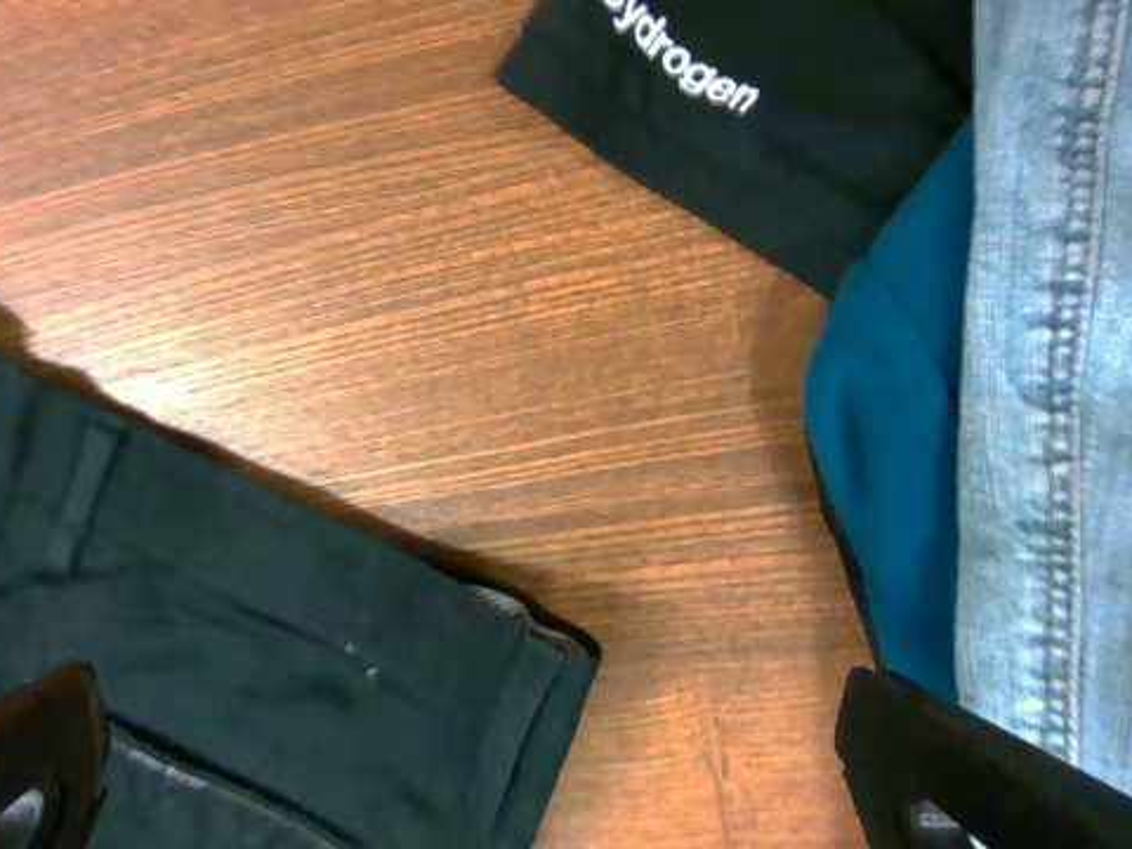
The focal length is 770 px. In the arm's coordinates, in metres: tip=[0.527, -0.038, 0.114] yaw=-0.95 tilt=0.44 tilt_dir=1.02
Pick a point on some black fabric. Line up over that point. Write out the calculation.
Black fabric: pixel (791, 168)
Going straight down, the gripper lands at: (568, 538)
Gap right in the image ≈ 0.056 m
Gap up in the image ≈ 0.097 m
Image right, in the arm's axes = (cos(yaw), sin(yaw)) = (cos(-0.95), sin(-0.95)) = (0.582, -0.813)
Image up, in the arm's axes = (-sin(yaw), cos(yaw)) = (0.813, 0.582)
Move = gap right * image right + gap up * image up = 0.056 * (0.582, -0.813) + 0.097 * (0.813, 0.582) = (0.111, 0.011) m
Target = tip + move = (0.527, -0.038) + (0.111, 0.011) = (0.638, -0.027) m
Distance to move = sqrt(0.111^2 + 0.011^2) = 0.112 m
Lined up to begin with (within 0.02 m)? 0.112 >= 0.02, so no
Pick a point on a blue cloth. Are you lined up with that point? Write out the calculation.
Blue cloth: pixel (885, 362)
Going straight down, the gripper lands at: (568, 538)
Gap right in the image ≈ 0.075 m
Gap up in the image ≈ 0.048 m
Image right, in the arm's axes = (cos(yaw), sin(yaw)) = (cos(-0.95), sin(-0.95)) = (0.582, -0.813)
Image up, in the arm's axes = (-sin(yaw), cos(yaw)) = (0.813, 0.582)
Move = gap right * image right + gap up * image up = 0.075 * (0.582, -0.813) + 0.048 * (0.813, 0.582) = (0.083, -0.033) m
Target = tip + move = (0.527, -0.038) + (0.083, -0.033) = (0.610, -0.071) m
Distance to move = sqrt(0.083^2 + (-0.033)^2) = 0.089 m
Lined up (within 0.02 m)? 0.089 >= 0.02, so no
